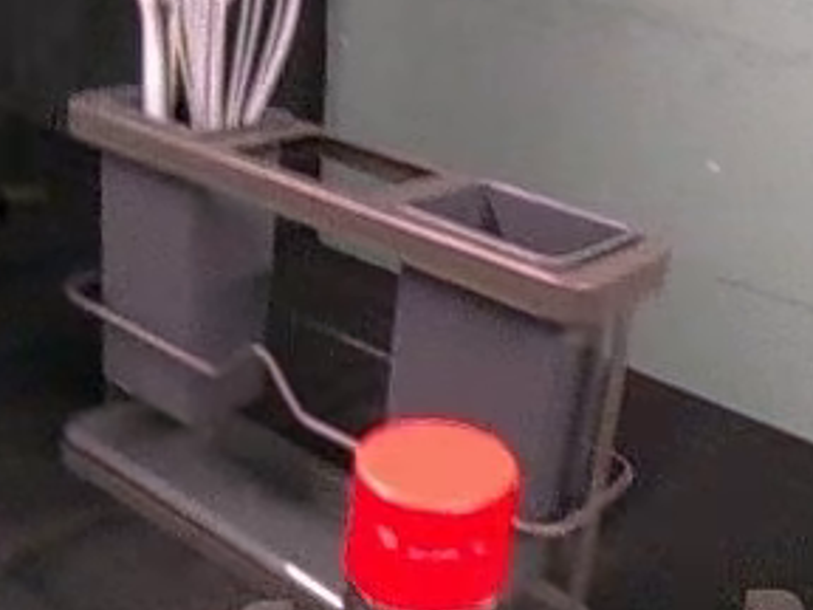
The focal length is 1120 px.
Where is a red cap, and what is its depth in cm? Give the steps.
Location: (436, 487)
Edge pixels: (352, 509), (511, 528)
Size in the image = sqrt((511 - 352)**2 + (528 - 509)**2) = 160 px
Real size ~ 2.8 cm
Distance from the camera = focal length * real size / size in the image = 1120 * 2.8 / 160 = 19.6 cm
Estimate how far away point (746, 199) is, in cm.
88.2
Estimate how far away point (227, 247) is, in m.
0.426
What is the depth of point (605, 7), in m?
0.921
